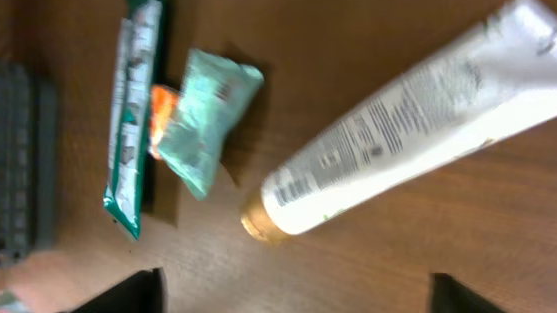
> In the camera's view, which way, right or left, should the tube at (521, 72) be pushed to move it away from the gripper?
Right.
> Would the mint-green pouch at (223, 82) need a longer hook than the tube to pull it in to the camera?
Yes.
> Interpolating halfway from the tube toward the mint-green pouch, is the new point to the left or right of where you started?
Left.
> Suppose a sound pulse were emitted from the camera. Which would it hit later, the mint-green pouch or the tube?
The mint-green pouch.
